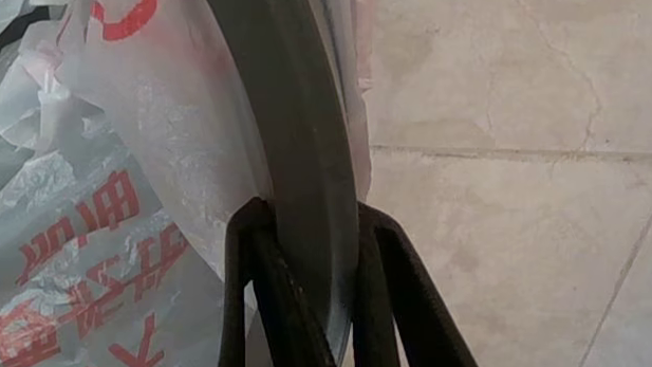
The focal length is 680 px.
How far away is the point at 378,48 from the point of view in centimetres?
36.6

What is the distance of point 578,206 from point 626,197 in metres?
0.029

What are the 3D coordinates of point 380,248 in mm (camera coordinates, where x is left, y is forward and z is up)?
(-9, 118, -11)

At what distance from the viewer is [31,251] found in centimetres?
18.2

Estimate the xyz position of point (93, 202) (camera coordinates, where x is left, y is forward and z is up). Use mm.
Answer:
(63, 180, -5)

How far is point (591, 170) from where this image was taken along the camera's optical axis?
425mm

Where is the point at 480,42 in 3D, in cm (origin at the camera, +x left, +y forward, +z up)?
(-7.9, 36.9, 7.2)

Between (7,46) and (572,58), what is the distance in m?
0.289

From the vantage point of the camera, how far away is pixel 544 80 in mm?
385

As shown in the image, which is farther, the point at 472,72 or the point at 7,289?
the point at 472,72

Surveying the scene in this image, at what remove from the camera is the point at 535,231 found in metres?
0.450

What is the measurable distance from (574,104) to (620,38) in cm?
4.1

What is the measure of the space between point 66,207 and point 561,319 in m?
0.409

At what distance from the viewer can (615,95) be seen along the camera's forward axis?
0.394 meters

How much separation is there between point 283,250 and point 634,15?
31.4 cm

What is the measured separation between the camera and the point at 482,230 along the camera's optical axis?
0.445 meters

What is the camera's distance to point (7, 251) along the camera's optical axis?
18.3 cm

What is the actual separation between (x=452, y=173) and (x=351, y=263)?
1.020ft

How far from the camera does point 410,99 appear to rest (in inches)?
15.13
